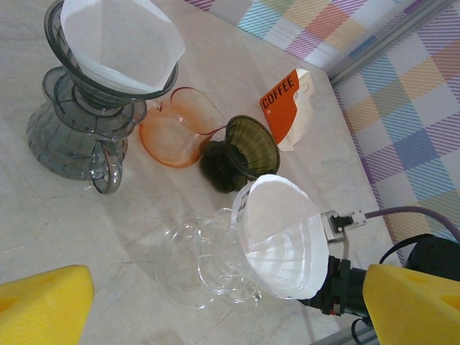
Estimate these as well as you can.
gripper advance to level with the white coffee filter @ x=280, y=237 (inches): 5.5
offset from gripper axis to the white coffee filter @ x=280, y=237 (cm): 5.0 to the right; 9.5 down
